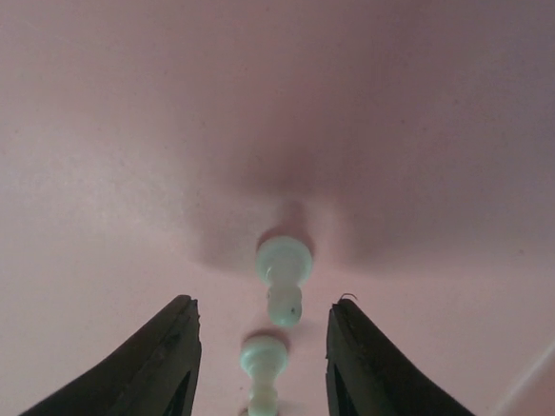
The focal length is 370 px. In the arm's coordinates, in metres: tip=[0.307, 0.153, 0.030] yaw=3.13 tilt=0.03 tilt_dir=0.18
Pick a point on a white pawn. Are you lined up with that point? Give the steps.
White pawn: pixel (285, 263)
Going straight down, the gripper lands at: (269, 279)
Error right in the picture ≈ 0.004 m
Error up in the picture ≈ 0.010 m
Picture right, in the arm's axes = (cos(yaw), sin(yaw)) = (cos(3.13), sin(3.13)) = (-1.000, 0.012)
Picture up, in the arm's axes = (-sin(yaw), cos(yaw)) = (-0.012, -1.000)
Move = error right * picture right + error up * picture up = 0.004 * (-1.000, 0.012) + 0.010 * (-0.012, -1.000) = (-0.004, -0.010) m
Target = tip + move = (0.307, 0.153) + (-0.004, -0.010) = (0.303, 0.143) m
Distance to move = sqrt((-0.004)^2 + (-0.010)^2) = 0.011 m
Lined up (within 0.02 m)? 0.011 < 0.02, so yes
